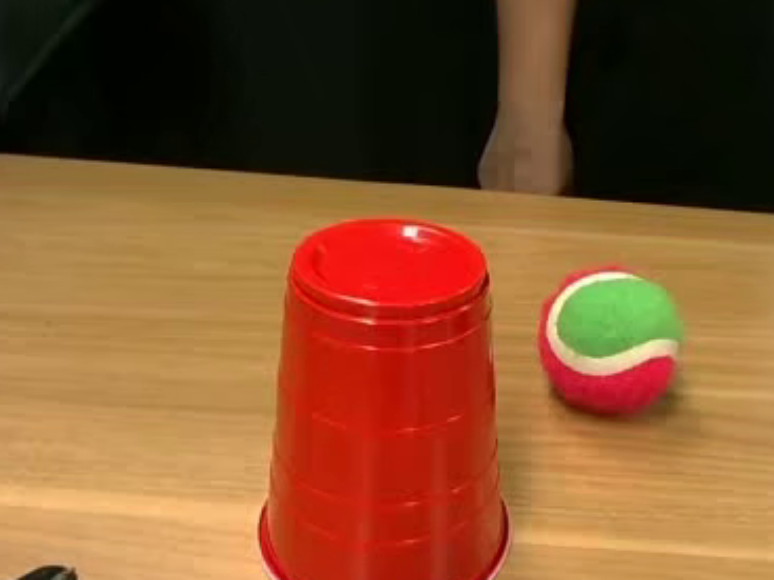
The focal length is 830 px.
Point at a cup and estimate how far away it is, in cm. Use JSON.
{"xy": [382, 528], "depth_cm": 26.3}
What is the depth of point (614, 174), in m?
0.663
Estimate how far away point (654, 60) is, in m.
0.616
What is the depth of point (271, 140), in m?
0.672
